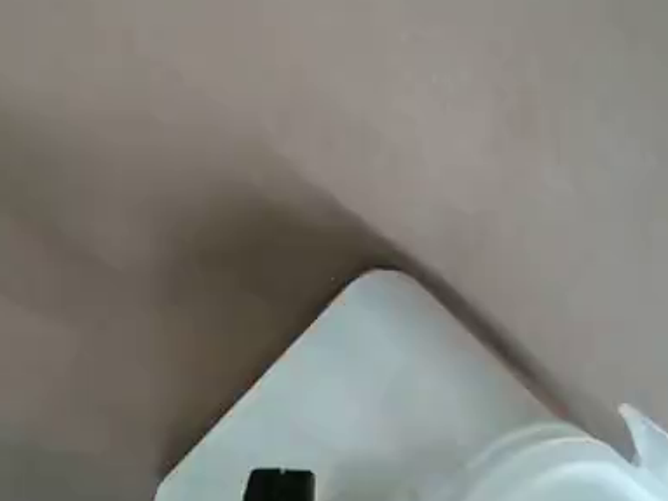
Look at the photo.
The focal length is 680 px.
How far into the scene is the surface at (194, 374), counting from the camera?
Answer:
23.7 cm
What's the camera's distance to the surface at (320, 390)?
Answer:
20.7 cm
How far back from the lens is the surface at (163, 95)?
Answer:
19.6 cm
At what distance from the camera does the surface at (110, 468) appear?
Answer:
24.3 cm
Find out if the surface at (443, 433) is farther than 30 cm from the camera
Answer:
No
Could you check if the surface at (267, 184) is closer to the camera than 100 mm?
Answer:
No
